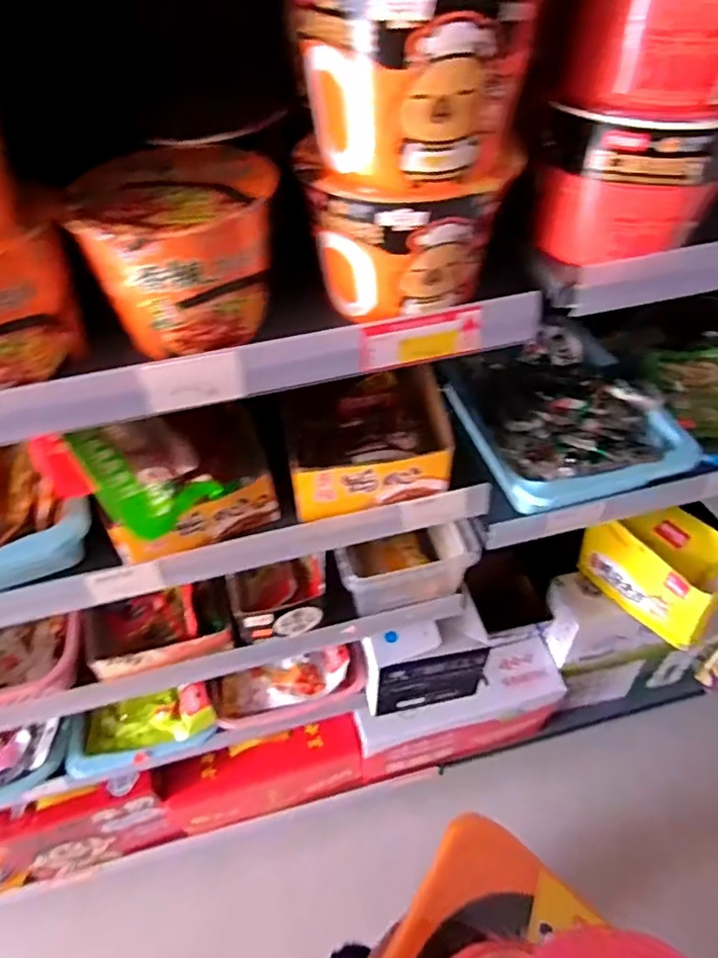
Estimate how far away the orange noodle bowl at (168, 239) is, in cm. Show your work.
Opposite edges: (59, 219), (271, 219)
Physical size ≈ 14.5 cm
Size in pixels = 271 − 59 = 212 px
Focal length ≈ 580 px
Distance = focal length × physical size / size in pixels = 580 × 14.5 / 212 = 39.7 cm
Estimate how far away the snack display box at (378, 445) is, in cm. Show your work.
Opposite edges: (288, 459), (451, 426)
Physical size ≈ 16.8 cm
Size in pixels = √((451 − 288)² + (459 − 426)²) = 166 px
Distance = focal length × physical size / size in pixels = 580 × 16.8 / 166 = 58.7 cm
